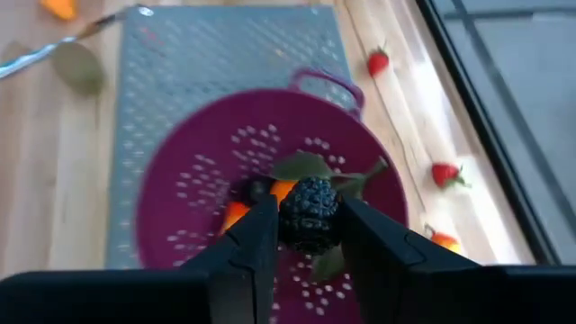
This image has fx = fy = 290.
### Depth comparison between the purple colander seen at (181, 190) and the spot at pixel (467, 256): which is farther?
the spot at pixel (467, 256)

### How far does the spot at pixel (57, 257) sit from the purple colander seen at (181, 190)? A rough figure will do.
~244 mm

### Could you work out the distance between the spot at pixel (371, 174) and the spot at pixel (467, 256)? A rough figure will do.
~282 mm

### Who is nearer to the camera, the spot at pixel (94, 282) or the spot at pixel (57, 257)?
the spot at pixel (94, 282)

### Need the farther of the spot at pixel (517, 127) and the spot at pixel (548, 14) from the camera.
the spot at pixel (548, 14)

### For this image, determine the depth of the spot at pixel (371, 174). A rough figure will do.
~191 mm

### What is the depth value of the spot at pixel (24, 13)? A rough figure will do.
~422 mm

